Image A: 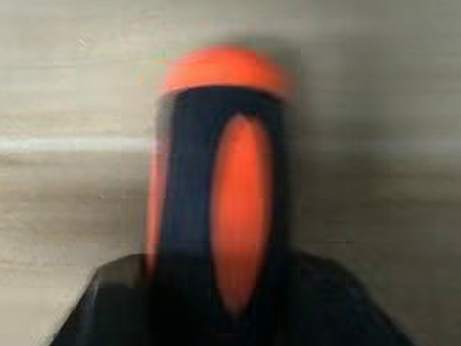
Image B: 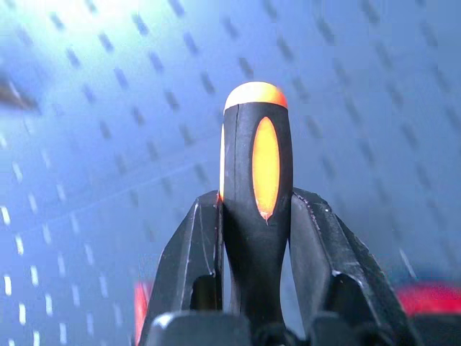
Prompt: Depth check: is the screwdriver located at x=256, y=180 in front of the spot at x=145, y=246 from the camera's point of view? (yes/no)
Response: yes

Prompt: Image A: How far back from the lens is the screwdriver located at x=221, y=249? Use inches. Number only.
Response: 3.4

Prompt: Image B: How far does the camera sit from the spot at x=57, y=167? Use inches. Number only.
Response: 7.6

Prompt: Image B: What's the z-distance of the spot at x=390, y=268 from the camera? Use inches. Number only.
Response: 6.7

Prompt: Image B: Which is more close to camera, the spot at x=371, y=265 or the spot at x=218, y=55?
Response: spot at x=371, y=265

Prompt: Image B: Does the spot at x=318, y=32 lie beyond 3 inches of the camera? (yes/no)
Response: yes

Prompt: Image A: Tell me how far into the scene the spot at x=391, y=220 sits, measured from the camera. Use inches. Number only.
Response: 4.4

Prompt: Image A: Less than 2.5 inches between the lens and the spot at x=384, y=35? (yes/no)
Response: no

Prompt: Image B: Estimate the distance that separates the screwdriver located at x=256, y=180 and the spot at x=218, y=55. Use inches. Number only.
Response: 4.6

